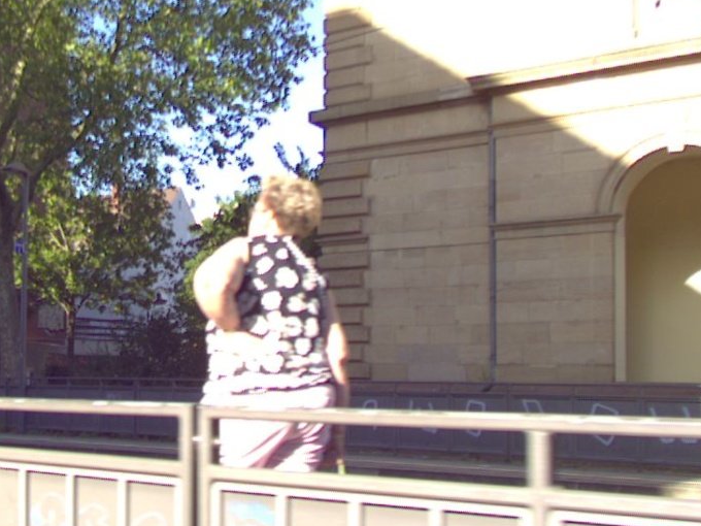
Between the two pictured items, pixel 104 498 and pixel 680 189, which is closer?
pixel 104 498

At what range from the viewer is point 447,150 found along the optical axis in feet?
65.7

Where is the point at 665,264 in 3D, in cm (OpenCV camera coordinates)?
(563, 9, 2145)

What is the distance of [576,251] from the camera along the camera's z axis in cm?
1860

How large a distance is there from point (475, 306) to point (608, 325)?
229 centimetres

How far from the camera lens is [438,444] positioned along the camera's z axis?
13.4 metres

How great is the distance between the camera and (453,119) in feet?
65.6

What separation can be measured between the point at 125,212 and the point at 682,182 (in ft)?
41.6

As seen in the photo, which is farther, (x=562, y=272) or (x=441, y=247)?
(x=441, y=247)

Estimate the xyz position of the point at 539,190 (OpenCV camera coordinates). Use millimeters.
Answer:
(3022, -1150, 18924)

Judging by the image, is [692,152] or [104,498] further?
[692,152]

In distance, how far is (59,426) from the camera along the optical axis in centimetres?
1630

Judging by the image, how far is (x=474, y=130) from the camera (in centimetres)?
1976

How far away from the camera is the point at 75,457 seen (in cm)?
1316

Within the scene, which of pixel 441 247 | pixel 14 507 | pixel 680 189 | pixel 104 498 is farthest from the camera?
pixel 680 189

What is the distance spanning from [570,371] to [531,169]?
3.39m

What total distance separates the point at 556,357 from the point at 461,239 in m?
2.69

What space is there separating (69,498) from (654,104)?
11741mm

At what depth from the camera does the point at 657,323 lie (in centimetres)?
2143

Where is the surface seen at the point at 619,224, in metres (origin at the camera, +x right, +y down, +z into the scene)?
(4.26, -0.58, 18.93)

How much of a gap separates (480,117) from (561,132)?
1.55 metres

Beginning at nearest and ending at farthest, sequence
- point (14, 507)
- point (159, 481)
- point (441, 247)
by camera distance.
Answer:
point (14, 507) < point (159, 481) < point (441, 247)

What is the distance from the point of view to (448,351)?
19693 mm
